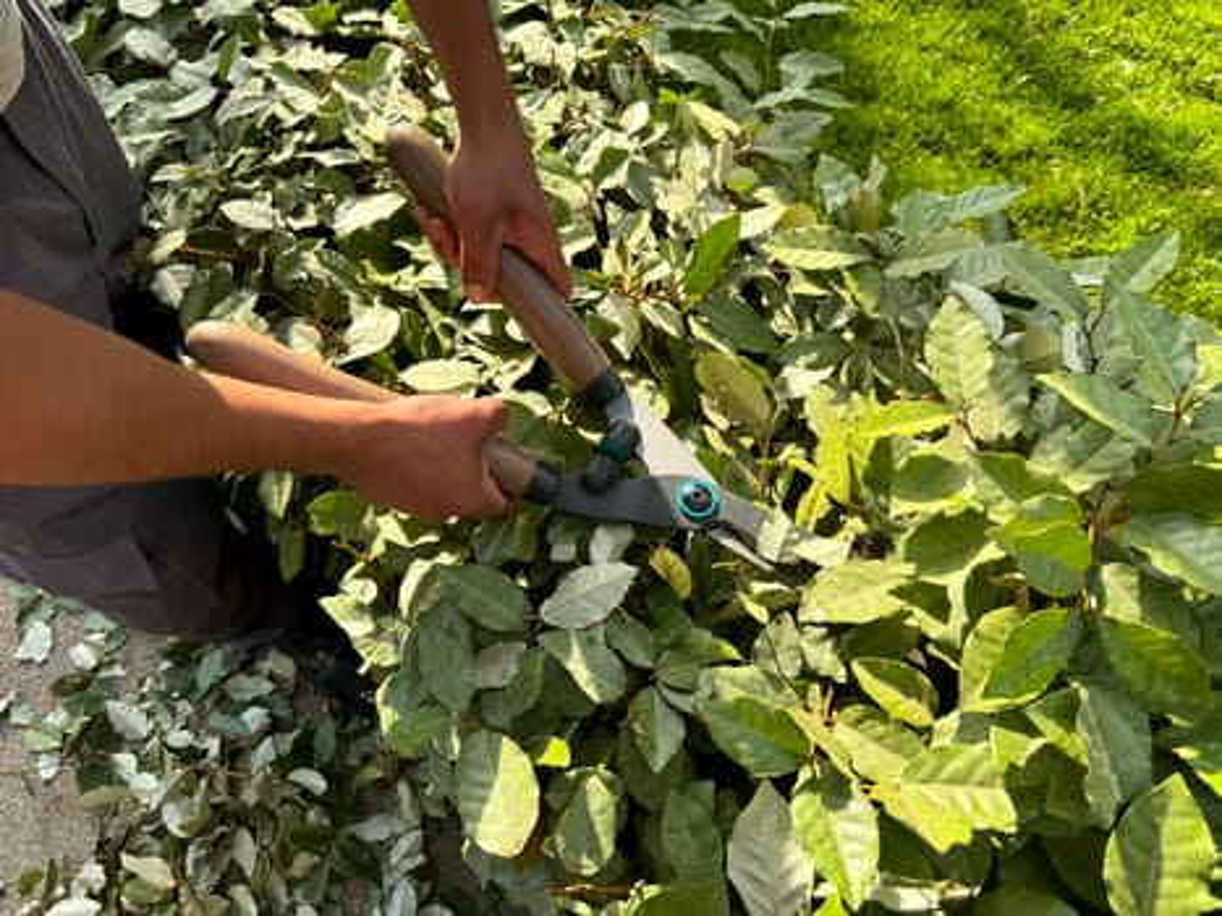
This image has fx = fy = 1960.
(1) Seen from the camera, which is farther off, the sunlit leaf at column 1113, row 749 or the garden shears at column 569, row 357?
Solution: The garden shears
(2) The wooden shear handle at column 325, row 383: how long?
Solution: Approximately 9.5 inches
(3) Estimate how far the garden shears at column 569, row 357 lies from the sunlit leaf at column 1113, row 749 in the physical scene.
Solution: Approximately 17.2 inches
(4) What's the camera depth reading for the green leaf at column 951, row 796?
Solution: Approximately 43.0 inches
